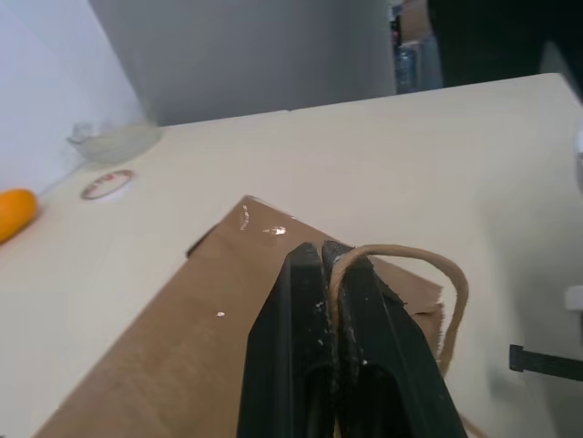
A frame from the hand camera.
is the camera less than 0.1 m away from the point at (275,306)
Yes or no?
Answer:
Yes.
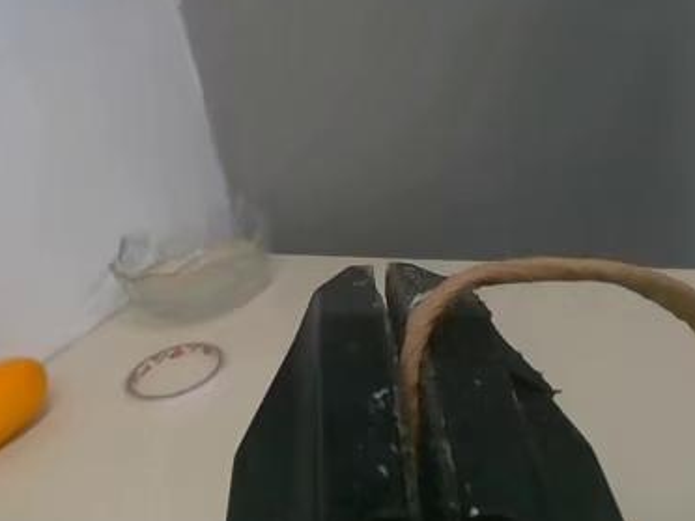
is the camera less than 2 m away from the point at (185,107)
Yes or no?
Answer:
Yes.
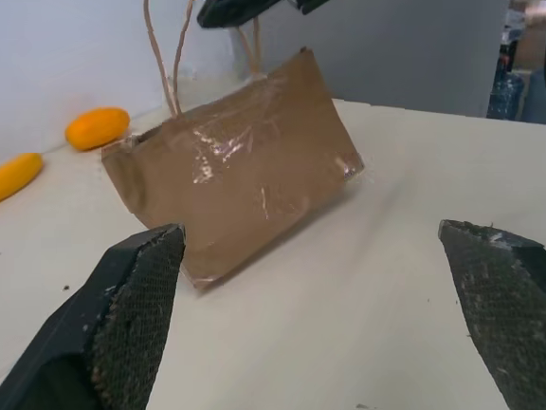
is the camera less than 0.1 m away from the point at (203,188)
Yes or no?
Answer:
No.
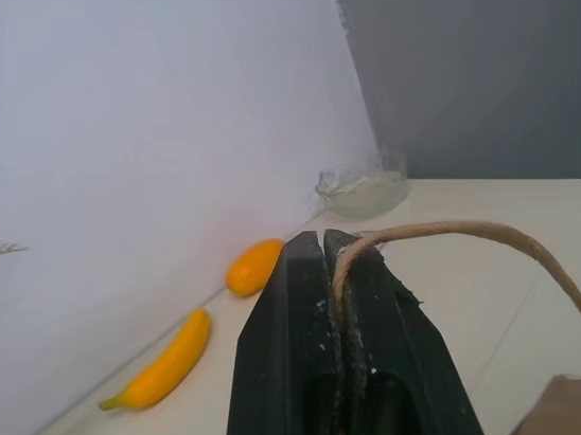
is the camera less than 0.3 m away from the point at (183,342)
Yes or no?
Answer:
No.
